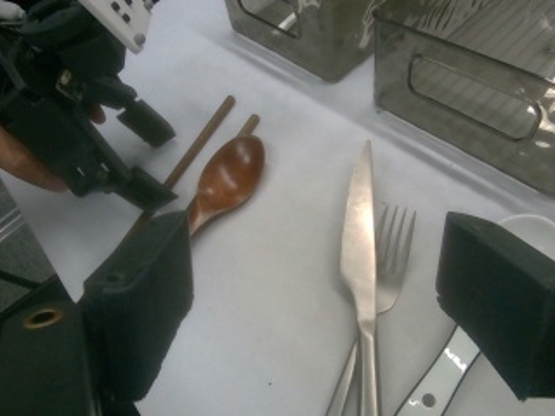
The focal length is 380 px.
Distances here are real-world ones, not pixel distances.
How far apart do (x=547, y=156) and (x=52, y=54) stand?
0.909 ft

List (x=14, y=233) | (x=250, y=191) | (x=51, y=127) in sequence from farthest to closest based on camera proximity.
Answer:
1. (x=14, y=233)
2. (x=250, y=191)
3. (x=51, y=127)

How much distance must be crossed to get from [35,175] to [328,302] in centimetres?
19.7

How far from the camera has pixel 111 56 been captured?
203 mm

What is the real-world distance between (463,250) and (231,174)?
0.656 feet

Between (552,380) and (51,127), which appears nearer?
(552,380)

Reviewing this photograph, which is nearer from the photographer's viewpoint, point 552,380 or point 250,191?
point 552,380

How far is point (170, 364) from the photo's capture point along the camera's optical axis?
0.732ft

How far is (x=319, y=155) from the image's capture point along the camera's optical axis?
0.941 feet

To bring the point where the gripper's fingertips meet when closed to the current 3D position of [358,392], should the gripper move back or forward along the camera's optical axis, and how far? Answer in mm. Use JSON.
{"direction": "forward", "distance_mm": 79}

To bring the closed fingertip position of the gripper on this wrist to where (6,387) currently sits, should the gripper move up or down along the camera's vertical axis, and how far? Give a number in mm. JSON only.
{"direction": "down", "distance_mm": 17}

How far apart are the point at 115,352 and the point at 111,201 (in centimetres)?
25.9

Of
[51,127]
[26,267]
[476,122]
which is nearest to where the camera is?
[51,127]

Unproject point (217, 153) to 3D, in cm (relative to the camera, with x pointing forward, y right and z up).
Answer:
(28.2, -4.4, 4.1)

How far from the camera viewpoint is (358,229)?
228 millimetres

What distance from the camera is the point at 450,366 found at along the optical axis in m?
0.191

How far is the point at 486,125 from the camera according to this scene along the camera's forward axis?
0.230m

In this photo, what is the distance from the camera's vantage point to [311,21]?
0.944 ft

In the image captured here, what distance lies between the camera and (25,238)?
45.19 inches

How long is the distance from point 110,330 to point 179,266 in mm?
26

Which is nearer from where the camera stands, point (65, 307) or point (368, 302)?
point (65, 307)

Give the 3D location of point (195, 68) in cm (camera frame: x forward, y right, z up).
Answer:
(37.4, -8.2, 13.9)

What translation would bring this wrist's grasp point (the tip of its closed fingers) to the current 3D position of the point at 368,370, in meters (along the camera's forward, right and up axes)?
(0.080, 0.037, -0.077)

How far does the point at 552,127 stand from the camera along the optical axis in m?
0.198

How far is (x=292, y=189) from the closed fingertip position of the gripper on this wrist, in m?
0.163

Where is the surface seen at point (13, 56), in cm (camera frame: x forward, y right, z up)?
(19.1, -13.4, 7.7)

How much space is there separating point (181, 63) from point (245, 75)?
0.254ft
